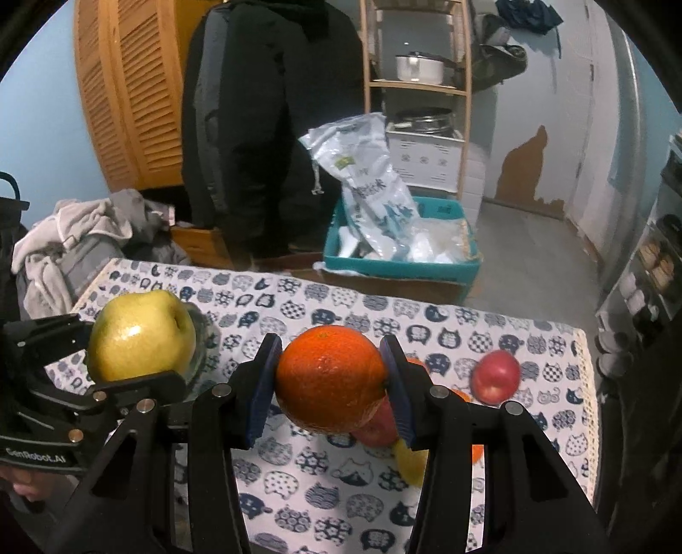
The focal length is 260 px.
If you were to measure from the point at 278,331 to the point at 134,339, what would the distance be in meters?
0.303

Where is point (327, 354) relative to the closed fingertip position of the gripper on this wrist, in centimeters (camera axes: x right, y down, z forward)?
(-0.2, -0.7, -3.3)

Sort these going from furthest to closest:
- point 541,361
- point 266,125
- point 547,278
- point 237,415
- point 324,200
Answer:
point 547,278
point 324,200
point 266,125
point 541,361
point 237,415

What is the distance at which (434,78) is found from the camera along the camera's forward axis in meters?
0.552

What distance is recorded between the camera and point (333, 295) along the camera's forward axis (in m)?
0.440

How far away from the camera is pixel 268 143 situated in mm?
556

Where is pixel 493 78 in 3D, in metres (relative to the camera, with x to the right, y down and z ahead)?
(0.487, -0.587, 0.500)

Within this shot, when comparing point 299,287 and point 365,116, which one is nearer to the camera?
point 299,287

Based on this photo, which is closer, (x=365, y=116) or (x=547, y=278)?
(x=365, y=116)

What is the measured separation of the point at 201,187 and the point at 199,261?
1.568 ft

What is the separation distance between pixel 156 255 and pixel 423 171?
1031 millimetres

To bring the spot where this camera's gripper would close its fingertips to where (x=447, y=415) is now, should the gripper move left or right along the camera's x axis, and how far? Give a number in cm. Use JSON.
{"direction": "right", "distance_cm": 3.4}

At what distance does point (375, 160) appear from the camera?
0.602 metres

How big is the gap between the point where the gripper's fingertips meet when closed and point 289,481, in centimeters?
24.7

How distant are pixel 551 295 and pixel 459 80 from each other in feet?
3.035

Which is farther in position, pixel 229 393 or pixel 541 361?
pixel 541 361

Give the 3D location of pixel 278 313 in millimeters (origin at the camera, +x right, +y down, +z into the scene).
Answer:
(-83, 61, 421)

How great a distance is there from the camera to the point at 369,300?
424 millimetres

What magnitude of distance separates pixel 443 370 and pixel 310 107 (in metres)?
0.613

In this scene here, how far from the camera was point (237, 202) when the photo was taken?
2.073 ft

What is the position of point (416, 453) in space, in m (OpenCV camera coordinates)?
(0.091, 0.186, 0.220)

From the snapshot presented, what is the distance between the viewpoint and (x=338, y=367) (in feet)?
0.303

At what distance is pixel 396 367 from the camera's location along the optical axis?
9.2cm

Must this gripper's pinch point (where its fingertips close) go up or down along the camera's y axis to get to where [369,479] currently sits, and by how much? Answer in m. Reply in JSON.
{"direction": "down", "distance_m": 0.210}

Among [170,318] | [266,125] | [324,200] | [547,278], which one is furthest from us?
[547,278]

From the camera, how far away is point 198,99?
0.510 meters

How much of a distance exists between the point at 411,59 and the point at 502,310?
35.21 inches
